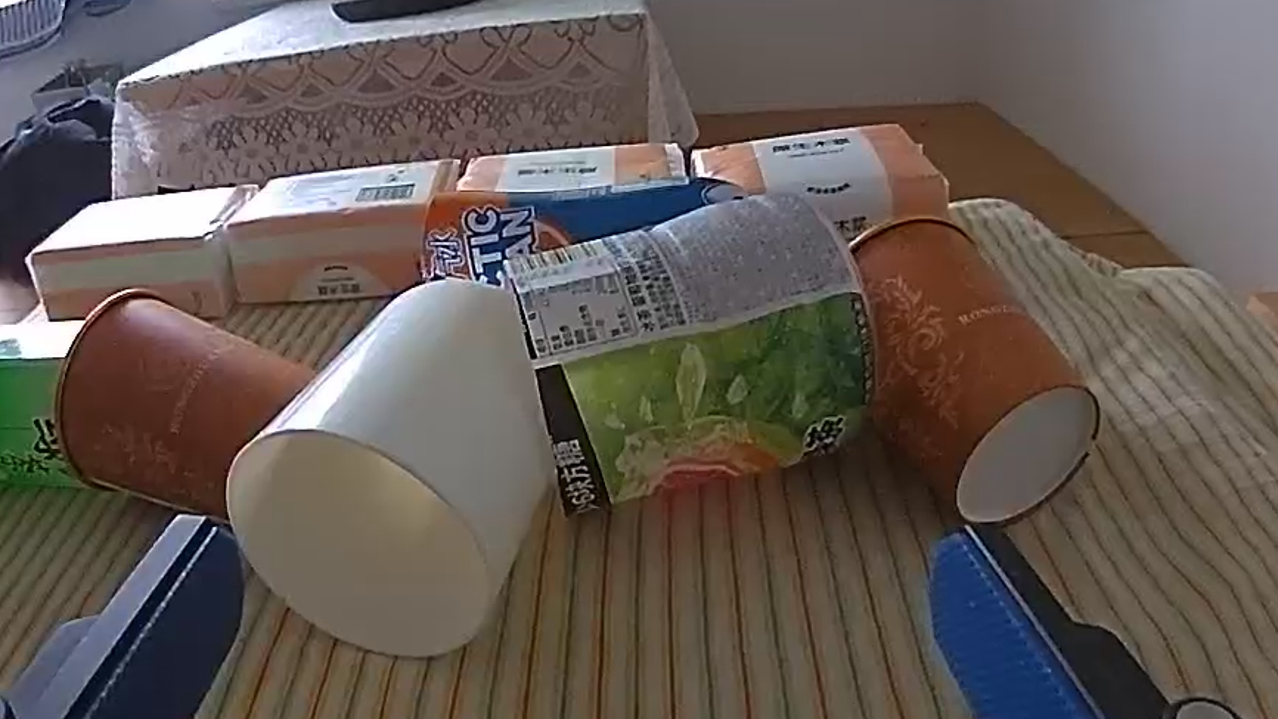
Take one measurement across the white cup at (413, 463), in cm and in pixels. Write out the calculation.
Real size ≈ 6.9 cm
Edge pixels: (320, 372), (514, 562)
Apparent size = √((514 - 320)² + (562 - 372)²) = 272 px
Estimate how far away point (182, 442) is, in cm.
25.1
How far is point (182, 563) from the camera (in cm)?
9.5
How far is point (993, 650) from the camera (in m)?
0.088
